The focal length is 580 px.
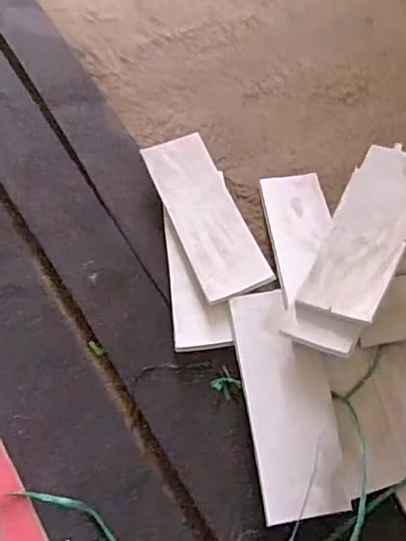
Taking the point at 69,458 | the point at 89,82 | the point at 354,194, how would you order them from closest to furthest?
the point at 69,458 → the point at 354,194 → the point at 89,82

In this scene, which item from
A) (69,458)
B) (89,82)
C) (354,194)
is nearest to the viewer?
(69,458)

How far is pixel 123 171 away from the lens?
36.91 inches

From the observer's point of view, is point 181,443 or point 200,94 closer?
point 181,443

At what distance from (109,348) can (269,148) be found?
1.505ft

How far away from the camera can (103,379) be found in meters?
0.78

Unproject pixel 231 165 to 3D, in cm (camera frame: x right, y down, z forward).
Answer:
(4.8, -17.5, 95.4)

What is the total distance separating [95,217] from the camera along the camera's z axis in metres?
0.90

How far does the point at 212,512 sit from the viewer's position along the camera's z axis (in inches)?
27.24

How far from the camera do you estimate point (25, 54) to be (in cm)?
111.1

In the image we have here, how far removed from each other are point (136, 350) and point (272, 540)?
286 mm

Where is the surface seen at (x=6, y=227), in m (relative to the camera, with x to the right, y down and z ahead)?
(-0.301, -0.066, 0.902)

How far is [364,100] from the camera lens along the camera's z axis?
3.417 ft

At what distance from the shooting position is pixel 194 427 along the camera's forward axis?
2.429ft

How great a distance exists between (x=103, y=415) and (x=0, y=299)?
0.23m

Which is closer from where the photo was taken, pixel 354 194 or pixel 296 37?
pixel 354 194

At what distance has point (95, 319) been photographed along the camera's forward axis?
2.683 feet

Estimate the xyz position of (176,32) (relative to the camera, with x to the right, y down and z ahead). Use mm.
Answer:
(-54, -478, 1139)

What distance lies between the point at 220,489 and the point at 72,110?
692 millimetres

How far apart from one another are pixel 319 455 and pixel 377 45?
31.80 inches

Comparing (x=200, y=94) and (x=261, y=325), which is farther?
(x=200, y=94)

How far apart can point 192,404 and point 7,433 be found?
229 millimetres

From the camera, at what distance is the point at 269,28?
1.17 m
